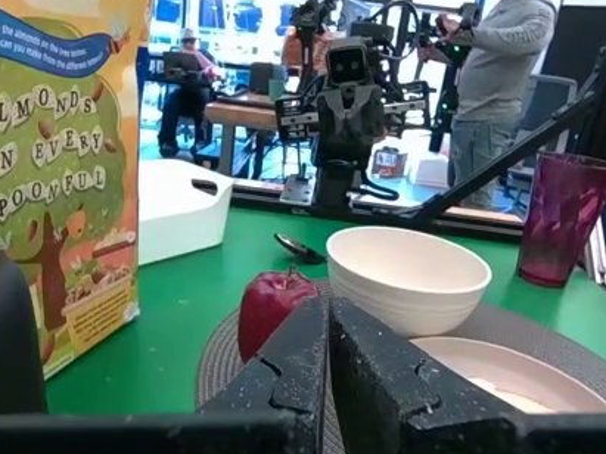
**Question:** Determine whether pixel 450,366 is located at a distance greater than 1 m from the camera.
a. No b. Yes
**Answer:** a. No

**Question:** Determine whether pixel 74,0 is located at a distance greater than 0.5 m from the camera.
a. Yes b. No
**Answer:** b. No

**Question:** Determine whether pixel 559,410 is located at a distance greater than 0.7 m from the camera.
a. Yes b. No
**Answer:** b. No

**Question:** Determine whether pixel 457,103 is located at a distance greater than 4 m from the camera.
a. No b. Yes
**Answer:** a. No

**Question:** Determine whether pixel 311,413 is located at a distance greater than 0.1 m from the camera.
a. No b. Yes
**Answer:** a. No

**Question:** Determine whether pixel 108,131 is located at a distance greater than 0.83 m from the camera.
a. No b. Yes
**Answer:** a. No

